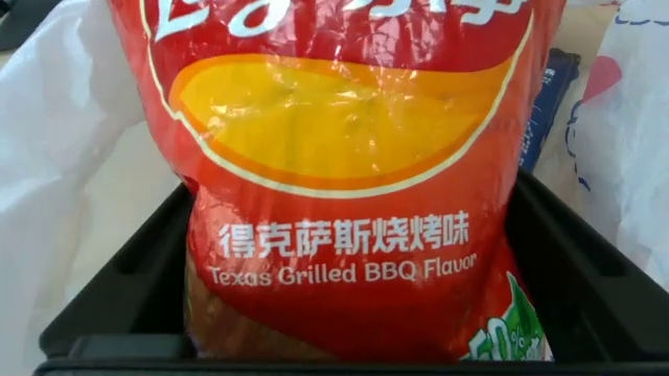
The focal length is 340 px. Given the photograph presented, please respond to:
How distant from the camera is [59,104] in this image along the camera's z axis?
0.107 m

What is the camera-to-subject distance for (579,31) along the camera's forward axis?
0.570 feet

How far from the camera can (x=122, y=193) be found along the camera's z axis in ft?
0.755

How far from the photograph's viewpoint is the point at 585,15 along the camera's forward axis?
6.87 inches

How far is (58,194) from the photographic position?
11.7 centimetres
